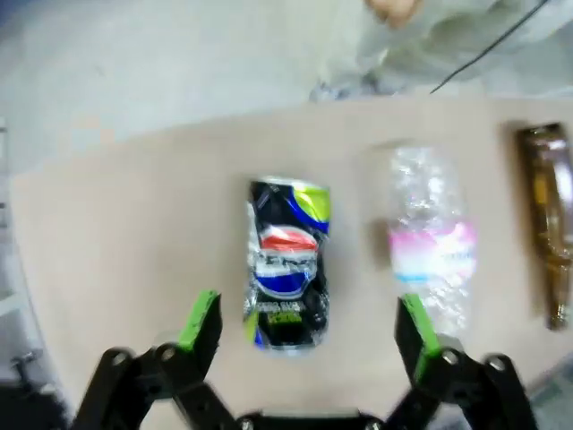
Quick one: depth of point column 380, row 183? 0.232 meters.
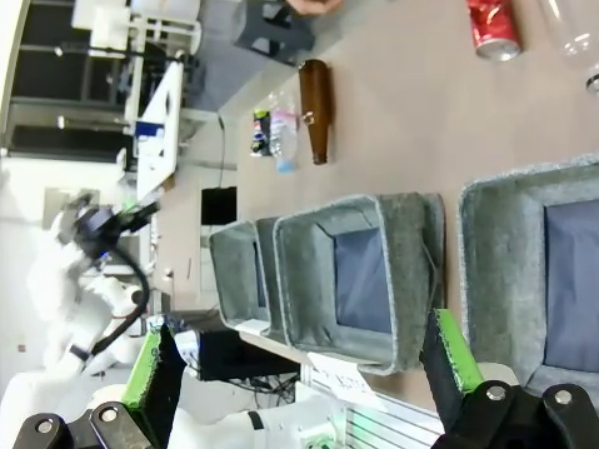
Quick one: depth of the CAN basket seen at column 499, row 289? 0.426 meters.
